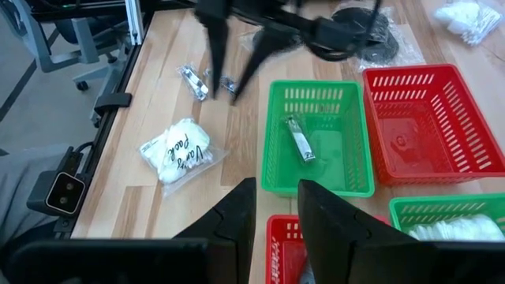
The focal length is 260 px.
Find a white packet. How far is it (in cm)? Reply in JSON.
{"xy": [179, 153], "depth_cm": 33.6}
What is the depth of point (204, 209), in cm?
31.9
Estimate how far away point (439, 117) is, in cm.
33.7
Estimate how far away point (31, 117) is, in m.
1.593
